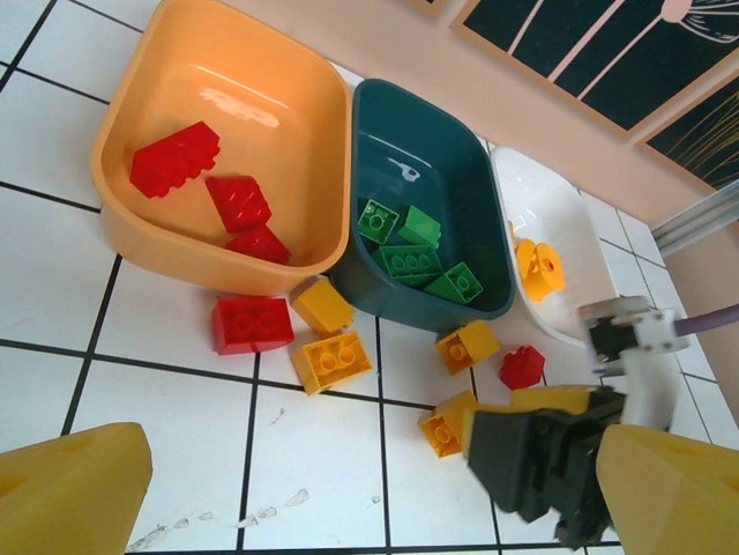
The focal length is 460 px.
How wide is the red lego at column 178, row 156, so I know how far to open the claw?
1) 18 mm
2) 55 mm
3) 32 mm
4) 10 mm
3) 32 mm
What distance is the orange tray at column 209, row 64 from the camera at?
1) 404 mm
2) 749 mm
3) 2576 mm
4) 1390 mm
1) 404 mm
Work out how long the red lego at column 178, row 156 is.
1) 214 mm
2) 122 mm
3) 70 mm
3) 70 mm
Can you tell how far the red lego at column 178, row 156 is from the camera?
1) 619 mm
2) 319 mm
2) 319 mm
Please tell me the depth of the dark teal tray at column 407, row 138 as seen from the camera.
1) 499 mm
2) 867 mm
3) 287 mm
4) 166 mm
1) 499 mm
